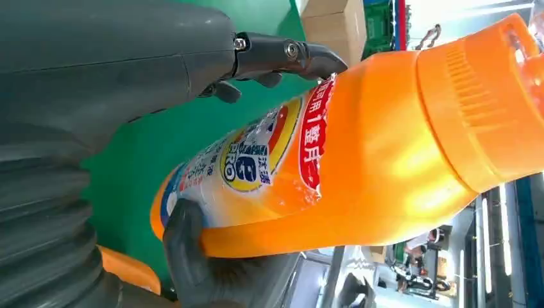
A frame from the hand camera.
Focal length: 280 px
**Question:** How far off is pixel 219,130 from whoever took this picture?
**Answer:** 0.468 m

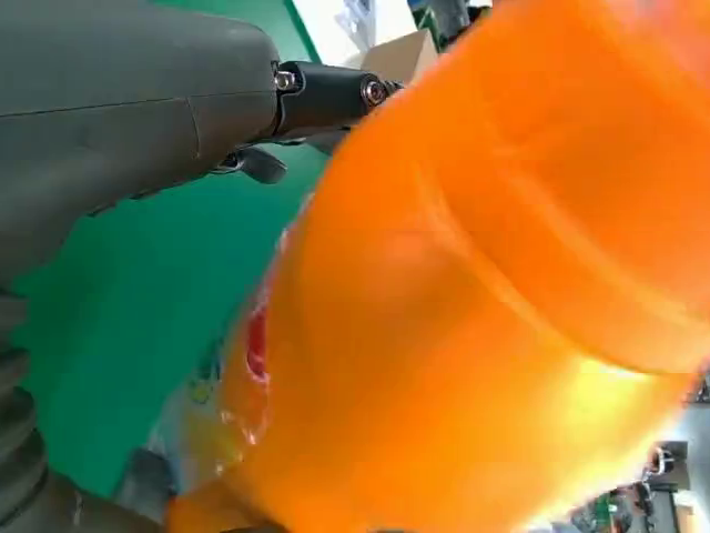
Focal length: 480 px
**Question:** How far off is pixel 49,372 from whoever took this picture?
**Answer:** 0.330 m

